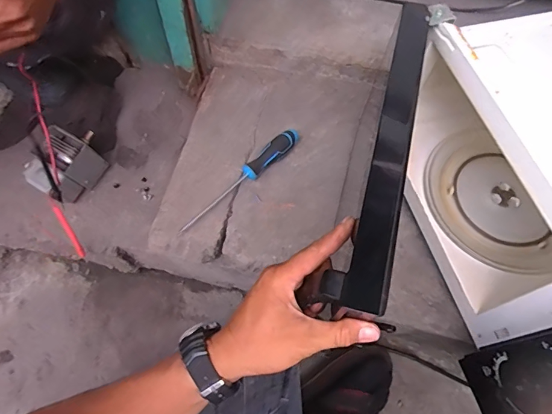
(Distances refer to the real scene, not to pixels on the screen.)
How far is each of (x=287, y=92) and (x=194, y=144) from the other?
208 mm

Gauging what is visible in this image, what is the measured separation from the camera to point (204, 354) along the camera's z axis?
1.133 feet

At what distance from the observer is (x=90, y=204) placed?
28.00 inches

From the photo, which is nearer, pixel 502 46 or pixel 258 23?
pixel 502 46

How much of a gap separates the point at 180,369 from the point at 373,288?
176 millimetres

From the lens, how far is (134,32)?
0.776 m

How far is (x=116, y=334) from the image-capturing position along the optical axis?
760 millimetres

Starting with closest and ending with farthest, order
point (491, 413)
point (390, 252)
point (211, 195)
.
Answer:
point (390, 252) → point (491, 413) → point (211, 195)

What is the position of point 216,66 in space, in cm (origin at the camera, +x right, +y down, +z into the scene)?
(-11.5, -27.4, 78.7)

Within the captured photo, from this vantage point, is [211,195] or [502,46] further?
[211,195]

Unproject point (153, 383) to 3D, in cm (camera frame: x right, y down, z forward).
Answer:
(-10.2, 14.7, 33.8)

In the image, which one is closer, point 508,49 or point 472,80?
point 472,80

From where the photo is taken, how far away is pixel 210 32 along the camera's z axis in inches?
29.51

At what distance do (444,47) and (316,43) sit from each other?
1.037ft

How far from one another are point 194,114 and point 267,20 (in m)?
0.229

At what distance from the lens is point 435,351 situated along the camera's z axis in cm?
71.9

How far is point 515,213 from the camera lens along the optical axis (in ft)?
1.950

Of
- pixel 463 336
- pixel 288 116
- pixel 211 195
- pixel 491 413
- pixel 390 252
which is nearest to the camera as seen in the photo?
pixel 390 252

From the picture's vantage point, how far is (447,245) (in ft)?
1.829

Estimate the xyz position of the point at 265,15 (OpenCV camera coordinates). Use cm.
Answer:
(-2.1, -37.2, 78.7)

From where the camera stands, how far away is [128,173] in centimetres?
74.5

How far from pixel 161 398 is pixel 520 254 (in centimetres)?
50.0
